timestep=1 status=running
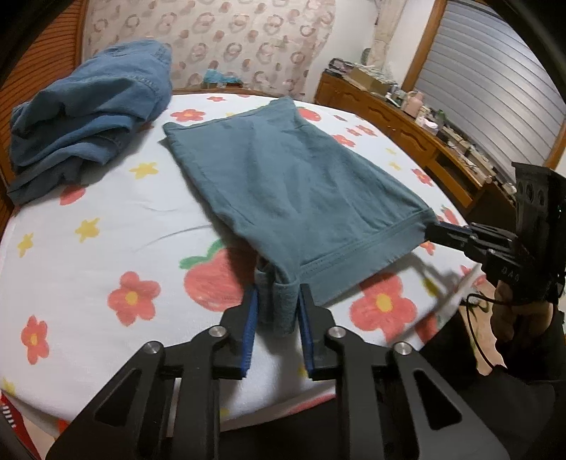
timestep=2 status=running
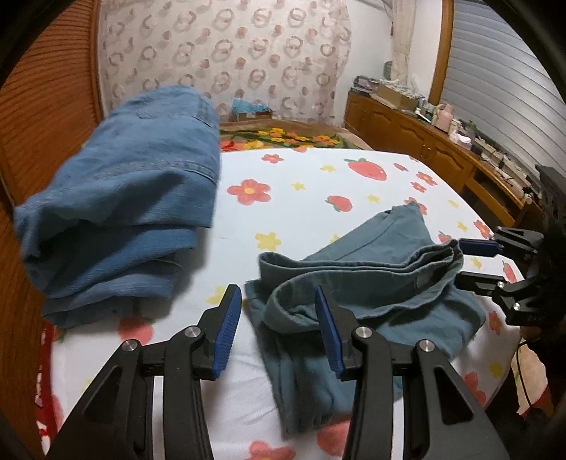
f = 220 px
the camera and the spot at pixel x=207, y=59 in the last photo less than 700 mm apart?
No.

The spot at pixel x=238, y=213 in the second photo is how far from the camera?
I'd say 251 mm.

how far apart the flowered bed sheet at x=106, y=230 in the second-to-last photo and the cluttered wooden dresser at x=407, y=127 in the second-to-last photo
approx 1666 mm

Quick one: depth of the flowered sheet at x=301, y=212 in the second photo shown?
Somewhere near 262 mm.

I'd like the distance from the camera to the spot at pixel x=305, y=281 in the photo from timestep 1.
Looks like 141 mm.

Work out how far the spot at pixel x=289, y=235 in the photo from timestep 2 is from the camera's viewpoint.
234 mm or so.

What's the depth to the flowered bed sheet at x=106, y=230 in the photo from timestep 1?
Roughly 134 mm from the viewpoint.

